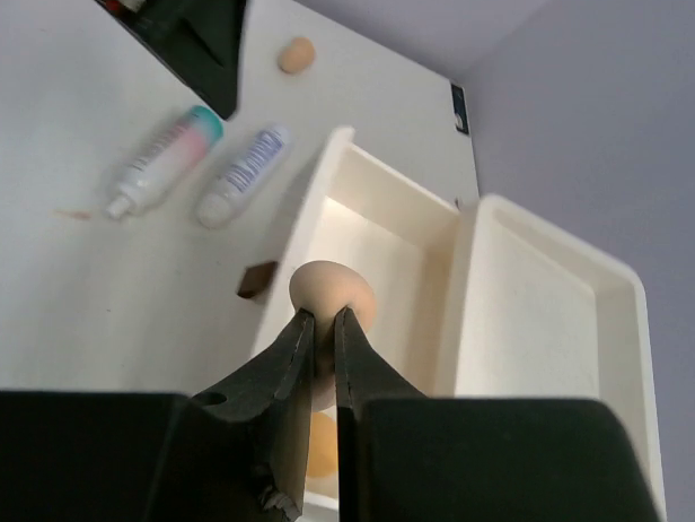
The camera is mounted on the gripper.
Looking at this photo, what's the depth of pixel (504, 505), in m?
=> Roughly 0.029 meters.
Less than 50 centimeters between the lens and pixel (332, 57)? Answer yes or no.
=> no
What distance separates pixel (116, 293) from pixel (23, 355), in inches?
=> 3.5 inches or so.
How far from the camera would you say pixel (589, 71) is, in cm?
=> I'd say 64.5 centimeters.
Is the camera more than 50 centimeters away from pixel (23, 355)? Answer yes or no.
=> no
